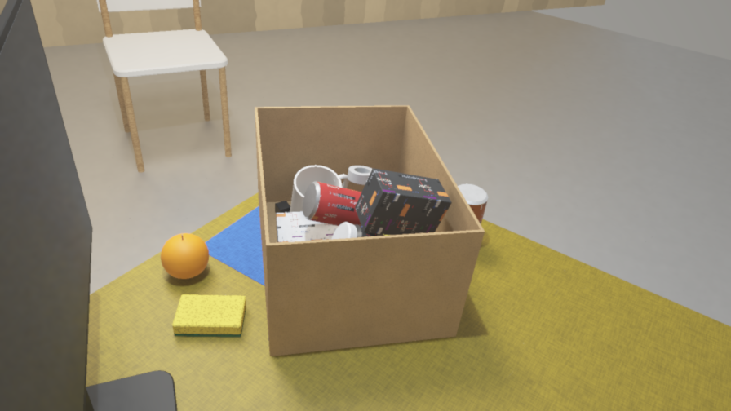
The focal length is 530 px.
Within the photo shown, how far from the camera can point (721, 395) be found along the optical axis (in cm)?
82.0

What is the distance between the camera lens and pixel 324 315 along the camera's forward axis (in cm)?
77.9

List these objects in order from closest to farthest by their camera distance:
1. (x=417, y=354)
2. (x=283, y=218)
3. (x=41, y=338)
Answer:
1. (x=41, y=338)
2. (x=417, y=354)
3. (x=283, y=218)

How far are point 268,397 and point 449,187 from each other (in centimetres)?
41.7

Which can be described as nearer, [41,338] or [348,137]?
[41,338]

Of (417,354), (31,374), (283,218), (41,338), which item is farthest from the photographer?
(283,218)

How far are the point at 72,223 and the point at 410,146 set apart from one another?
61.6 centimetres

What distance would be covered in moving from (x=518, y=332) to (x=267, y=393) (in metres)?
0.420

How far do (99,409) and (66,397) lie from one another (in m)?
0.254

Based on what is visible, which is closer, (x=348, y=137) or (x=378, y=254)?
(x=378, y=254)

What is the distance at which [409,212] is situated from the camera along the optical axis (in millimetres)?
803

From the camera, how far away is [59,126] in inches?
25.71

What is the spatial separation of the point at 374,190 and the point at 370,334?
226mm

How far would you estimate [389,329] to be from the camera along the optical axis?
828 millimetres

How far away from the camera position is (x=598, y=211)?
2.347 meters

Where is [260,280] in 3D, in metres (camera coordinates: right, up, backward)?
(-0.184, -0.131, -0.937)

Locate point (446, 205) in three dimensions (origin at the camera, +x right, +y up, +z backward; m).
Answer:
(0.124, 0.001, -0.812)

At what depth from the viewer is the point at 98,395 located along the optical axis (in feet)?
2.365

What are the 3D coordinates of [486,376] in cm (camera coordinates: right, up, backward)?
(18.5, -26.0, -81.3)

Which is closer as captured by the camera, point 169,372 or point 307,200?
point 169,372

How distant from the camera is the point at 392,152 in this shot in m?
1.111

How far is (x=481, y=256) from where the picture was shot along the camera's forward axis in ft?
3.418

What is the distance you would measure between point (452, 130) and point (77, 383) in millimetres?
2509
